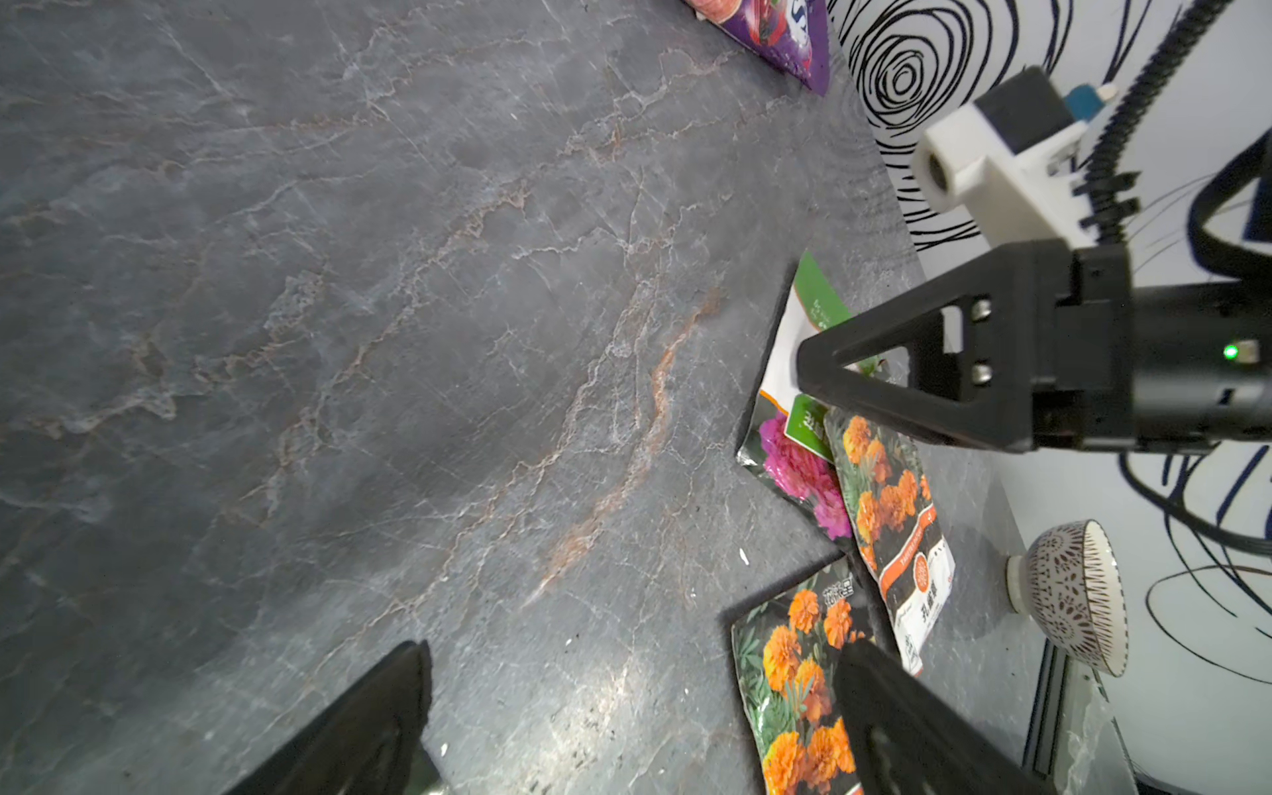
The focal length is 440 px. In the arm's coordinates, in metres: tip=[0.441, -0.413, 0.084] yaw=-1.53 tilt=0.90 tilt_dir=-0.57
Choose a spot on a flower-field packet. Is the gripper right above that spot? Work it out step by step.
Flower-field packet: at (792, 636)
Going straight down, the gripper lands at: (507, 601)
Gap right in the image ≈ 0.150 m
Gap up in the image ≈ -0.031 m
Image right, in the arm's axes = (cos(yaw), sin(yaw)) = (cos(-1.53), sin(-1.53)) = (0.041, -0.999)
Image up, in the arm's axes = (-sin(yaw), cos(yaw)) = (0.999, 0.041)
Move = gap right × image right + gap up × image up = 0.150 × (0.041, -0.999) + (-0.031) × (0.999, 0.041) = (-0.025, -0.151) m
New position = tip + move = (0.441, -0.413) + (-0.025, -0.151) = (0.416, -0.564) m
Distance to move = √((-0.025)² + (-0.151)²) = 0.153 m
Lined up (within 0.02 m)? 0.153 ≥ 0.02, so no
